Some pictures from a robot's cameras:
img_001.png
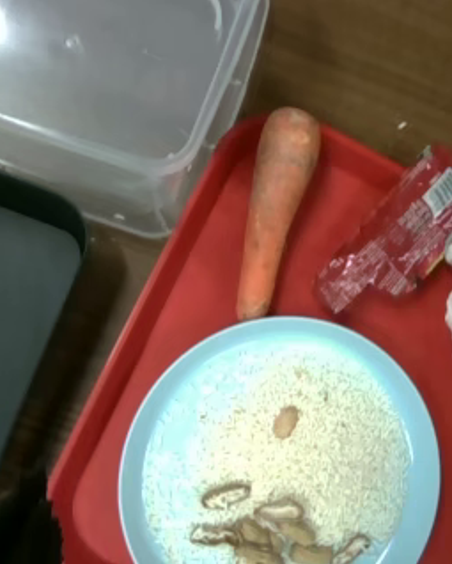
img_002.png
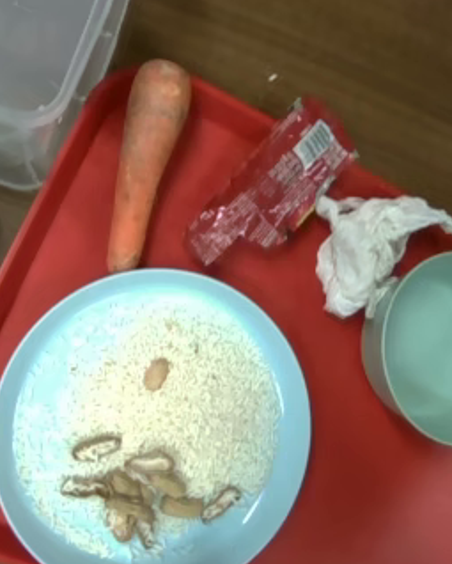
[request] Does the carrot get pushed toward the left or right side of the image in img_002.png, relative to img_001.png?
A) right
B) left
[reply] B) left
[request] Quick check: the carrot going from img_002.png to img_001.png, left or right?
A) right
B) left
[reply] A) right
